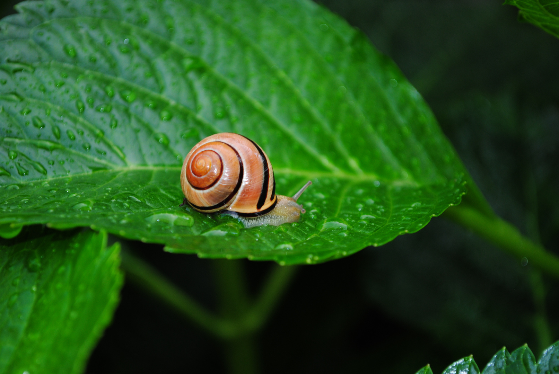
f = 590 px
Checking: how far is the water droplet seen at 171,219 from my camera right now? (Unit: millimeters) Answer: 122
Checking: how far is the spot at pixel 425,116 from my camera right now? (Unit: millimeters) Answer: 157
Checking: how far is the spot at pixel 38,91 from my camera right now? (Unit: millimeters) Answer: 129
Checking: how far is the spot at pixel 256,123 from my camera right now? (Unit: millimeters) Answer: 147
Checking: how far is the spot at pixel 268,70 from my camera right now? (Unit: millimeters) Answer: 151
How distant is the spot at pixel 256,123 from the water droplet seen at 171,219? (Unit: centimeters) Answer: 3.7
